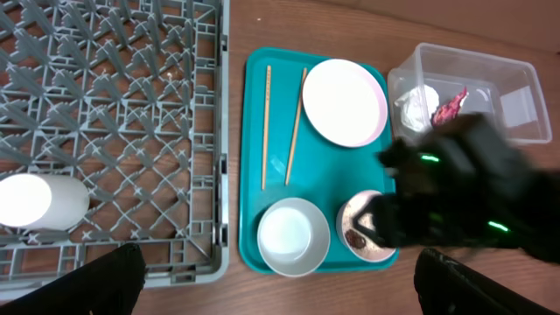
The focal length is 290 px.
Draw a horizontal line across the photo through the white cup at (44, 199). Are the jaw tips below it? yes
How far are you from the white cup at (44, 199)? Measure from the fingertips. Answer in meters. 0.339 m
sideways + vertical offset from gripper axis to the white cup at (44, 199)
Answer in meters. left 0.262 m; down 0.106 m
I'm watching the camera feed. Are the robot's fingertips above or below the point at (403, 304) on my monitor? above
